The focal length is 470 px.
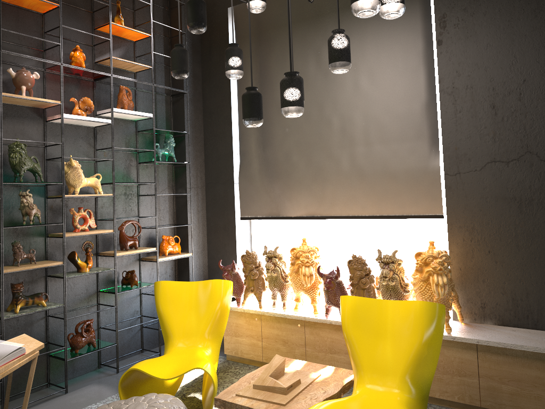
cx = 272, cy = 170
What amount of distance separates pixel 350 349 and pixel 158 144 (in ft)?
9.89

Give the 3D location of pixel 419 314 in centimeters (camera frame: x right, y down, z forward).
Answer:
(86, 84, 275)

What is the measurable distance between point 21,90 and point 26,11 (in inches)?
27.4

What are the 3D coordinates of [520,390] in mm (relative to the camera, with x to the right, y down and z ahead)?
(1601, 1416, 3036)

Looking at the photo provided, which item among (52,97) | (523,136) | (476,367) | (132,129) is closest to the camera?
(476,367)

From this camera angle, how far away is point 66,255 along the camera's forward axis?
4214mm

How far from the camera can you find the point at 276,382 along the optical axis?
2.97 meters

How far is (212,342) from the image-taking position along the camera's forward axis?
3.70 meters

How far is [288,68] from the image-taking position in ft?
15.9

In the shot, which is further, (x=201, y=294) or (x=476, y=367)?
(x=201, y=294)

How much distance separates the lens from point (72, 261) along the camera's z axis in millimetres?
4102

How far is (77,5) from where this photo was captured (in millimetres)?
4473

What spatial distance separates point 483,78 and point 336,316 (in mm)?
2211

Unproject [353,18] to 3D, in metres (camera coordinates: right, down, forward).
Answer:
(0.76, -1.44, 4.45)

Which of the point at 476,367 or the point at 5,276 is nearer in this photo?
the point at 476,367

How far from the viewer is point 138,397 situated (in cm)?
280

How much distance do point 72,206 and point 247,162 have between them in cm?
182

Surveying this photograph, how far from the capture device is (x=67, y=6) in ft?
14.4

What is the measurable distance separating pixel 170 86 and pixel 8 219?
2.29m

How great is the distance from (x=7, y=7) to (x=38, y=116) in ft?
3.05

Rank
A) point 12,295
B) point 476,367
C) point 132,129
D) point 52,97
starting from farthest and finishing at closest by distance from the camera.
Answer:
point 132,129, point 52,97, point 12,295, point 476,367

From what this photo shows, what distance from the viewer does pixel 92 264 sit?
4210mm

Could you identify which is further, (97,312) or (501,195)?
(97,312)
